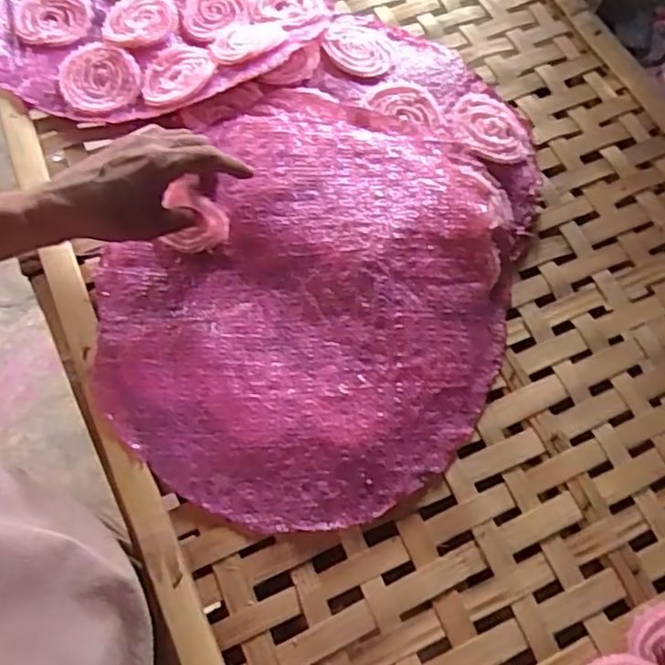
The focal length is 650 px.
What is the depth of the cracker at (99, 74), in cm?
63.2
